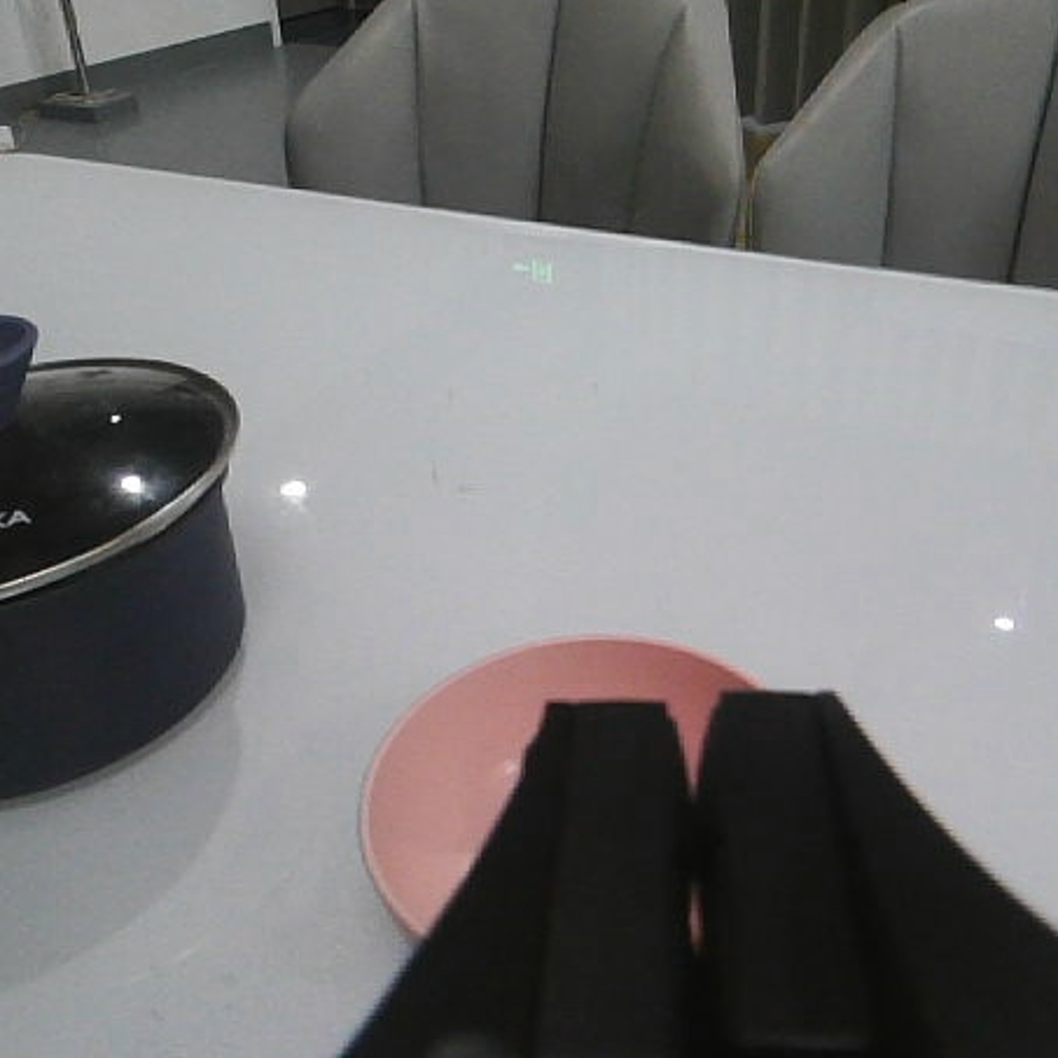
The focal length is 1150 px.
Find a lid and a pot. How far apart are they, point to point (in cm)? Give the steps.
Lid: at (61, 463), depth: about 40.7 cm
Pot: at (82, 585), depth: about 38.0 cm
Gap in the image plane: about 4.5 cm
Depth gap = 40.7 - 38.0 = 2.7 cm
Distance = sqrt(gap in the image plane^2 + depth gap^2) = sqrt(4.5^2 + 2.7^2) = 5.2 cm
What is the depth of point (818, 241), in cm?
111.2
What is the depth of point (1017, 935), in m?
0.073
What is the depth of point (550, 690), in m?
0.408
